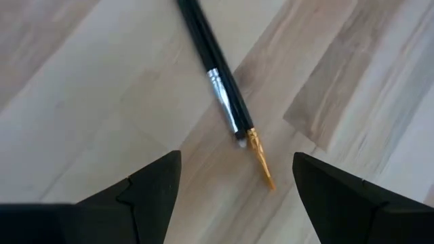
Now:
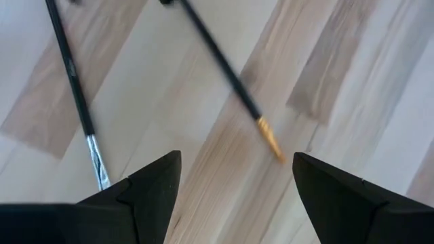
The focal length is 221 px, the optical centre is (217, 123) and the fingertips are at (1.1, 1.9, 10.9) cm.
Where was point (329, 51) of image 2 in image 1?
[337, 65]
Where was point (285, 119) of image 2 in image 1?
[280, 135]
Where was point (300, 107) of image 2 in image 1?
[298, 124]
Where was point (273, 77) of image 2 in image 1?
[272, 83]
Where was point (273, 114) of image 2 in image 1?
[266, 127]
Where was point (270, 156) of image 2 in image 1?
[256, 177]
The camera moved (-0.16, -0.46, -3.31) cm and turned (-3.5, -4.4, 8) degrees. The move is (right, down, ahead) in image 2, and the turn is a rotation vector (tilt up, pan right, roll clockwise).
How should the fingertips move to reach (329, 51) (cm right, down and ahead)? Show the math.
Match in image 1: (337, 65)
Lens distortion: small
With the camera's turn undone = (337, 65) rotated by (3.5, 4.4, -8) degrees = (352, 29)
Disparity in x = 352 − 329 = 23 px
Pixels from centre = 352 − 217 = 135 px
Depth = (focal length × move right − pixels from centre × move ahead) / disparity = (221 × (-0.16) − 135 × (-3.31)) / 23 = (-35.36 − (-446.85)) / 23 = 411.49 / 23 = 17.9 cm
Right of the camera = (x − centre x) × depth / focal length = (329 − 217) × 17.9 / 221 = 9.1 cm
Down from the camera = (y − centre y) × depth / focal length = (51 − 123) × 17.9 / 221 = -5.8 cm
Offset = (right, down, depth) − fingertips = (9.1, -5.8, 17.9) − (1.1, 1.9, 10.9) = (8.0, -7.7, 7.0) cm
Between the fingers? no
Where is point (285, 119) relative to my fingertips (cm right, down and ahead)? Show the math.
Match in image 1: (280, 135)
Lens distortion: small
With the camera's turn undone = (280, 135) rotated by (3.5, 4.4, -8) degrees = (299, 111)
Disparity in x = 299 − 285 = 14 px
Pixels from centre = 299 − 217 = 82 px
Depth = (focal length × move right − pixels from centre × move ahead) / disparity = (221 × (-0.16) − 82 × (-3.31)) / 14 = (-35.36 − (-271.42)) / 14 = 236.06 / 14 = 16.9 cm
Right of the camera = (x − centre x) × depth / focal length = (285 − 217) × 16.9 / 221 = 5.2 cm
Down from the camera = (y − centre y) × depth / focal length = (119 − 123) × 16.9 / 221 = -0.3 cm
Offset = (right, down, depth) − fingertips = (5.2, -0.3, 16.9) − (1.1, 1.9, 10.9) = (4.1, -2.2, 6.0) cm
Between the fingers? no
